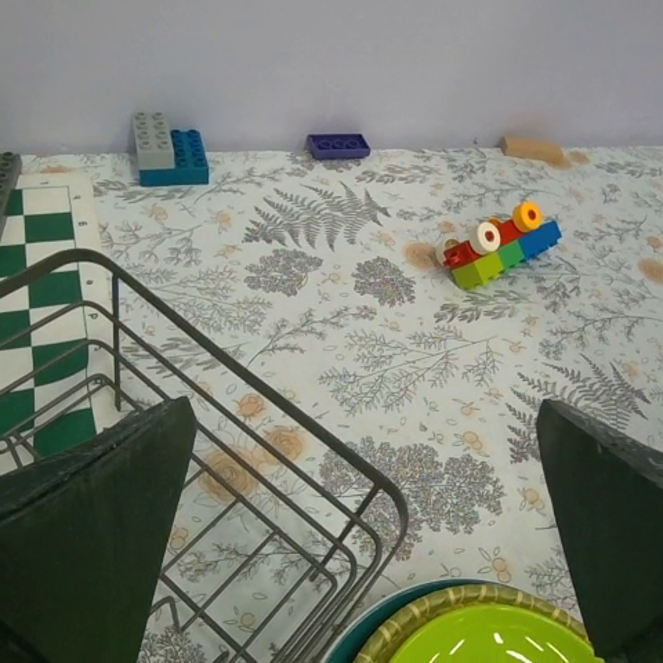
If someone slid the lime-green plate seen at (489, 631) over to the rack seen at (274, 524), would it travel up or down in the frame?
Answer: Up
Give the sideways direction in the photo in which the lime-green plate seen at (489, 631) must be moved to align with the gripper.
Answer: Left
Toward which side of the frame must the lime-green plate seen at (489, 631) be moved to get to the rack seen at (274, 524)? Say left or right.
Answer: Left
